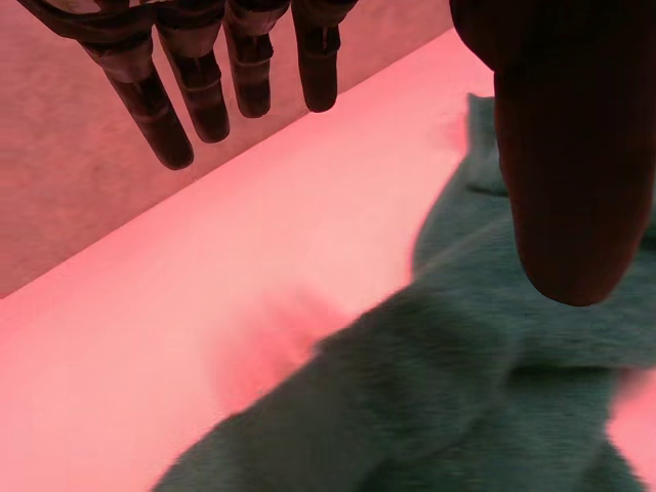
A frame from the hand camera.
From the camera's point of view, is the surface at <36, 164> more than 40 centimeters away?
Answer: yes
Determine the distance from the surface at <218, 165> to the surface at <111, 406>. (Unit: centimeters)
Answer: approx. 50.2 centimeters
Does the camera see the surface at <87, 213> from a shorter distance than the surface at <111, 406>?
Answer: no
How far away does the surface at <283, 144> sit from the point where this was shot? (Unit: centimeters)
Answer: approx. 70.4 centimeters
